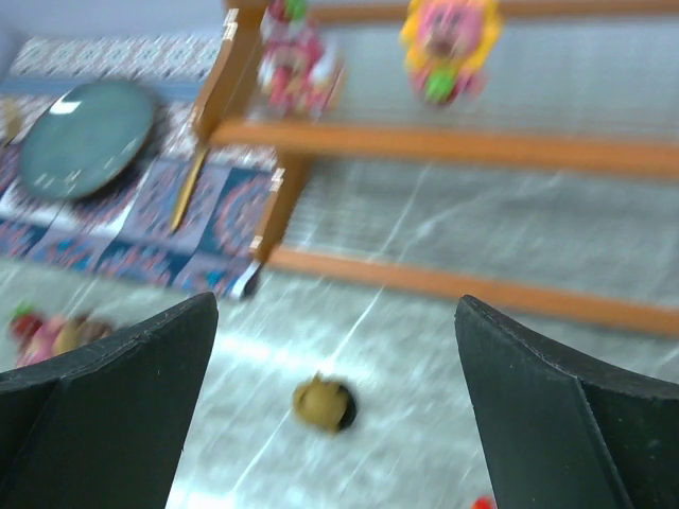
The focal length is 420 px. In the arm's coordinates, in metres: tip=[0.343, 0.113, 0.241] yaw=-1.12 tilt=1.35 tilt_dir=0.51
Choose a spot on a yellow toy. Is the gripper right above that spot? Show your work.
Yellow toy: pixel (449, 36)
Where the gripper would land: (411, 395)
Error right in the picture ≈ 0.057 m
Error up in the picture ≈ 0.169 m
Picture right, in the arm's axes = (cos(yaw), sin(yaw)) = (cos(-1.12), sin(-1.12)) = (0.436, -0.900)
Picture up, in the arm's axes = (-sin(yaw), cos(yaw)) = (0.900, 0.436)
Move = error right × picture right + error up × picture up = 0.057 × (0.436, -0.900) + 0.169 × (0.900, 0.436) = (0.177, 0.022) m
Target = tip + move = (0.343, 0.113) + (0.177, 0.022) = (0.520, 0.135) m
Distance to move = √(0.177² + 0.022²) = 0.178 m
Lined up (within 0.02 m)? 0.178 ≥ 0.02, so no
